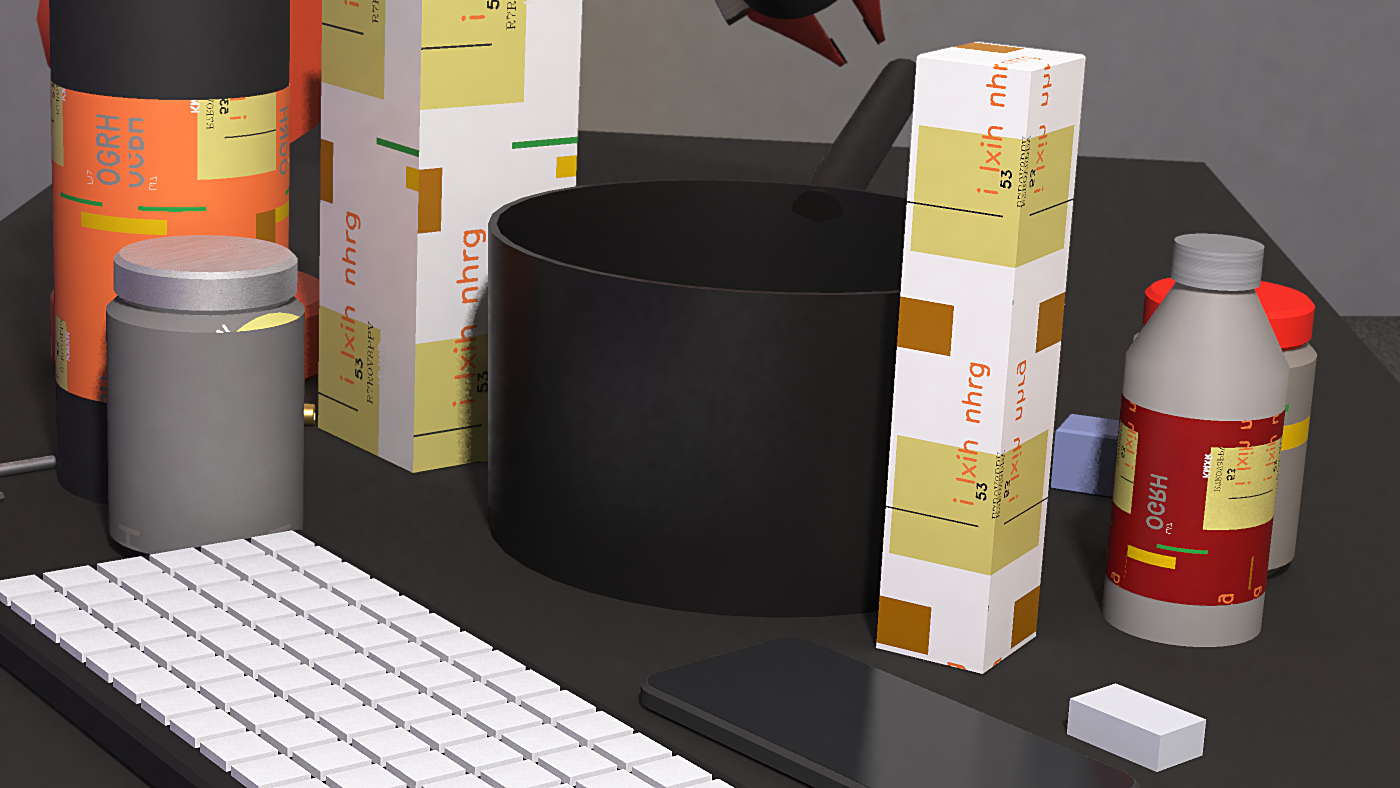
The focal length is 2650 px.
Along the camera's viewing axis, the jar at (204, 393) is 910 millimetres out.
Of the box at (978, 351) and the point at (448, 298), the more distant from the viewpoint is the point at (448, 298).
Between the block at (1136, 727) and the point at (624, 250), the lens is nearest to the block at (1136, 727).
